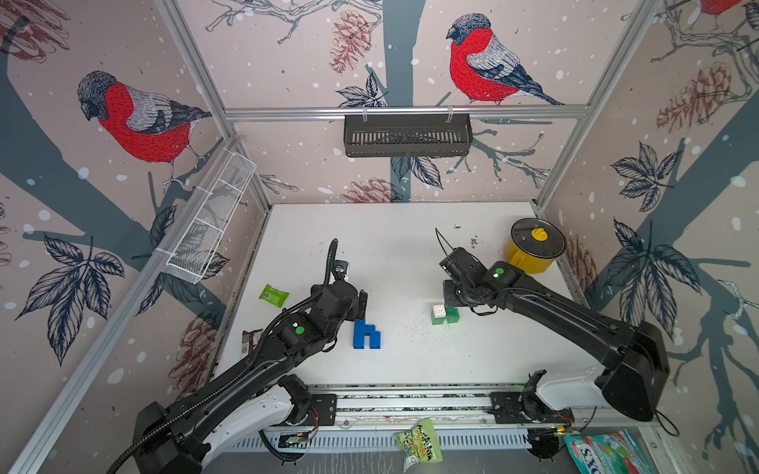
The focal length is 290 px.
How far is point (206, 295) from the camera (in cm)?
89.3
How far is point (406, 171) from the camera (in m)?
1.160
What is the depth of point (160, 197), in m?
0.728
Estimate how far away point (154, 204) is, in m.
0.705
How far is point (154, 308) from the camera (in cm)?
69.4
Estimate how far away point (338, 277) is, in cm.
65.4
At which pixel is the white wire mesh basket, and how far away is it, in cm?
(190, 260), 73.1 cm
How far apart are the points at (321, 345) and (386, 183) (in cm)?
77.6
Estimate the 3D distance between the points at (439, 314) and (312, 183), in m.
0.736
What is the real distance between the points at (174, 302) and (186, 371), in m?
0.200
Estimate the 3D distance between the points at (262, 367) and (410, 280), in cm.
59.7
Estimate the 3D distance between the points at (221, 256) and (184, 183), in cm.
28.0
